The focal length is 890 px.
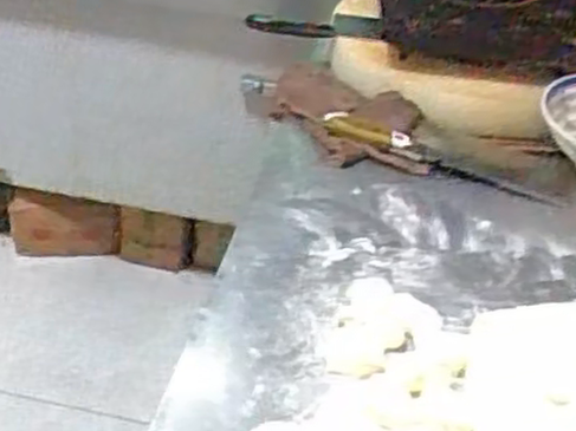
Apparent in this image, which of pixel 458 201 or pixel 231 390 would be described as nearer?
pixel 231 390

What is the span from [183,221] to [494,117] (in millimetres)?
991

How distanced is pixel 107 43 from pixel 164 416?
3.930 feet

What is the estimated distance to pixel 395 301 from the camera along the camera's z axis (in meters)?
0.876

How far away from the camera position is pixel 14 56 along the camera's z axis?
1.839m

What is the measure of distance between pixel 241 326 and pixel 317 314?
0.076m

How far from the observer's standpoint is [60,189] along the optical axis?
6.605 feet

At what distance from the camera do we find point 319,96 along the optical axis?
1.242m

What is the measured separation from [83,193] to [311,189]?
1.087m

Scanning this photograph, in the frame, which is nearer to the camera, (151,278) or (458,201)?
(458,201)

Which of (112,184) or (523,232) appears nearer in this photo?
(523,232)

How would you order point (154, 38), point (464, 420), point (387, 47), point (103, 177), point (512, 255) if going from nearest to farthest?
point (464, 420), point (512, 255), point (387, 47), point (154, 38), point (103, 177)

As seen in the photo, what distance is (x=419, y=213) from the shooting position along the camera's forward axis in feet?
3.354

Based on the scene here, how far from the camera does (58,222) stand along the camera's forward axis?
2067 mm

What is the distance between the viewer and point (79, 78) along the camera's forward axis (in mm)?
1853

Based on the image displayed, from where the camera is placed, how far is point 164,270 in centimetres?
212.5

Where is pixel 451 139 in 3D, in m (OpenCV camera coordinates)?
(0.211, -0.098, 1.190)

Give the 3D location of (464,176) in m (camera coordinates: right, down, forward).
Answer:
(0.213, -0.047, 1.114)

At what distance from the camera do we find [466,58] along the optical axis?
1273mm

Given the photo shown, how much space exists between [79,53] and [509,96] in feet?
3.166

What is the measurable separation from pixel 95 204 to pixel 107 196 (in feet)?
0.149

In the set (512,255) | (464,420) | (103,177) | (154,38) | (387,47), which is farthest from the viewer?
(103,177)

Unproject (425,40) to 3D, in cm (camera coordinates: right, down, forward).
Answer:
(19.1, -24.6, 128.7)
